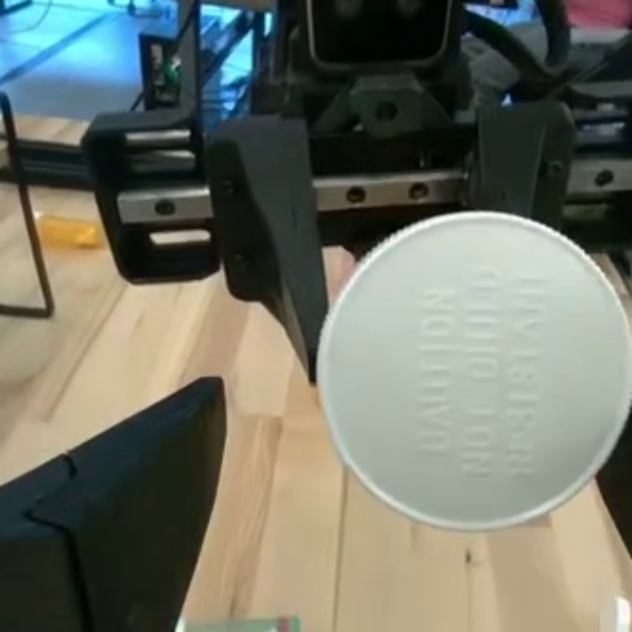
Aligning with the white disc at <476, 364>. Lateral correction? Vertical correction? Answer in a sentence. Adjust 0.8 cm right and 1.8 cm up.
